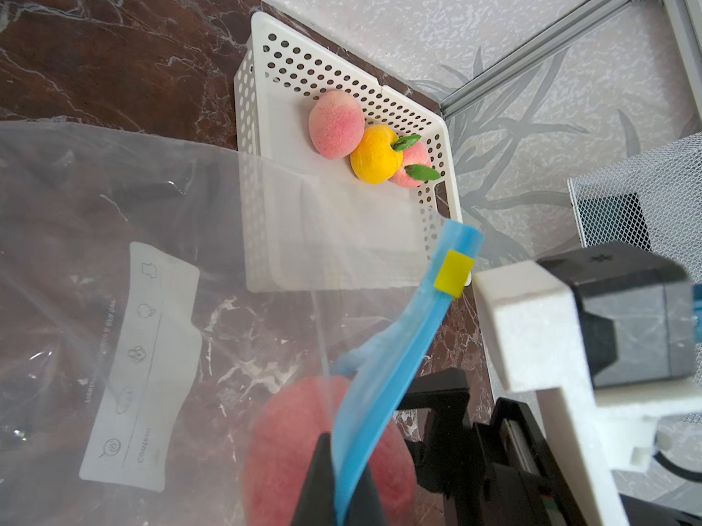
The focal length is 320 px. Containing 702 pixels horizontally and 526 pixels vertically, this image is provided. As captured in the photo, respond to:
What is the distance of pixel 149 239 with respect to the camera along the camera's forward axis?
10.87 inches

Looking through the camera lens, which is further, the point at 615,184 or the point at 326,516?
the point at 615,184

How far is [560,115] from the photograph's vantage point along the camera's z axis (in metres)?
0.627

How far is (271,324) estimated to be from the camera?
13.34 inches

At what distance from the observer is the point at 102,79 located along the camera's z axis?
0.905 ft

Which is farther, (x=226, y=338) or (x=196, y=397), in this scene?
(x=226, y=338)

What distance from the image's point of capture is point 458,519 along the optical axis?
0.488ft

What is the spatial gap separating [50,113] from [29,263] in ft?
0.378

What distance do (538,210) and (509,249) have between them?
0.297ft

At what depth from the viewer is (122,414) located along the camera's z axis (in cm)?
23.9

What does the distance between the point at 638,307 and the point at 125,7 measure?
1.429 feet

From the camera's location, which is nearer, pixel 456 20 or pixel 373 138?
pixel 373 138

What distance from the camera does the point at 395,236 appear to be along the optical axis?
507 mm

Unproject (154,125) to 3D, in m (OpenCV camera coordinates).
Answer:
(-0.189, -0.123, 0.298)

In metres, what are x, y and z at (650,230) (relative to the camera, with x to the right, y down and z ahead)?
(0.454, -0.046, 0.499)

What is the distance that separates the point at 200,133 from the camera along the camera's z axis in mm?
328

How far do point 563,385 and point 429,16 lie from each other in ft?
2.068

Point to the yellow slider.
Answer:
(453, 276)
